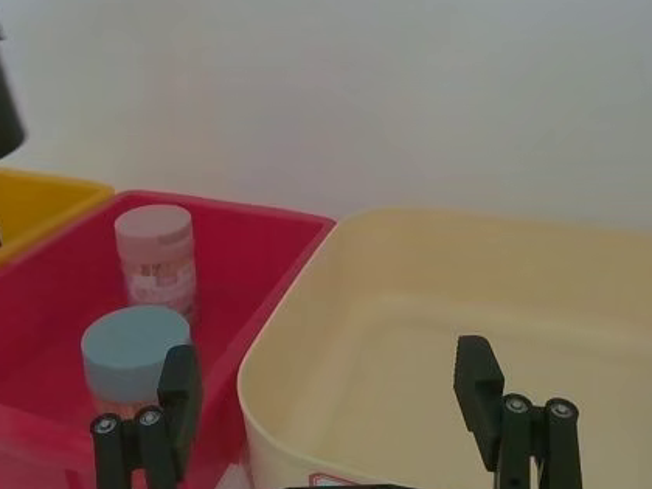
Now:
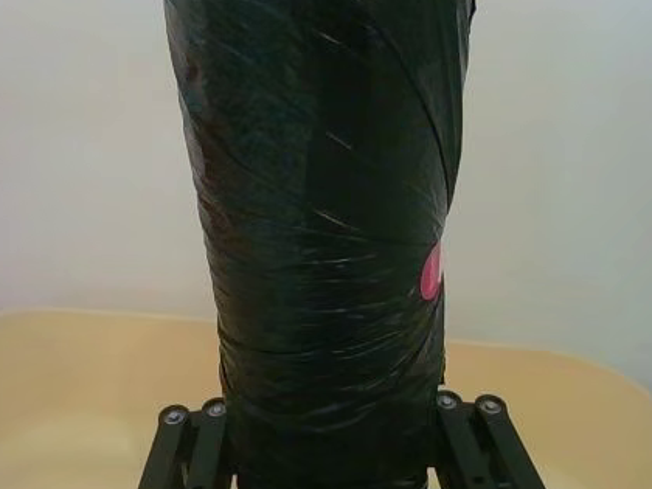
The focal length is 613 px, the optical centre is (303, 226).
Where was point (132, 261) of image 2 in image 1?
[457, 191]
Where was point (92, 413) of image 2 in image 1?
[435, 293]
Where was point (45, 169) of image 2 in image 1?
[400, 117]
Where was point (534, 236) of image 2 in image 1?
out of view
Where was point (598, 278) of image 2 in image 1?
out of view
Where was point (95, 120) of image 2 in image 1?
[444, 77]
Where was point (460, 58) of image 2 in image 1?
on the gripper
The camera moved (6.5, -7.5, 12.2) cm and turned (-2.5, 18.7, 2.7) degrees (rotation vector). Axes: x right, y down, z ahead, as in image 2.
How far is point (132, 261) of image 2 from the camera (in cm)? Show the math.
In image 1: (457, 191)
Lens distortion: small
Without the rotation = (457, 191) rotated by (2.5, -18.7, -2.7) degrees = (252, 163)
Disparity in x = 252 − 132 = 120 px
Pixels from centre = 252 − 303 = -51 px
Depth = (focal length × move right − pixels from centre × move ahead) / disparity = (613 × 6.5 − (-51) × 12.2) / 120 = (3984.5 − (-622.2)) / 120 = 4606.7 / 120 = 38.4 cm
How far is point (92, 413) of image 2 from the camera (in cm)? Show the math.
In image 1: (435, 293)
Lens distortion: small
Without the rotation = (435, 293) rotated by (2.5, -18.7, -2.7) degrees = (235, 263)
Disparity in y = 263 − 413 = -150 px
Pixels from centre = 263 − 226 = 37 px
Depth = (focal length × move down − pixels from centre × move ahead) / disparity = (613 × (-7.5) − 37 × 12.2) / (-150) = (-4597.5 − 451.4) / (-150) = -5048.9 / (-150) = 33.7 cm
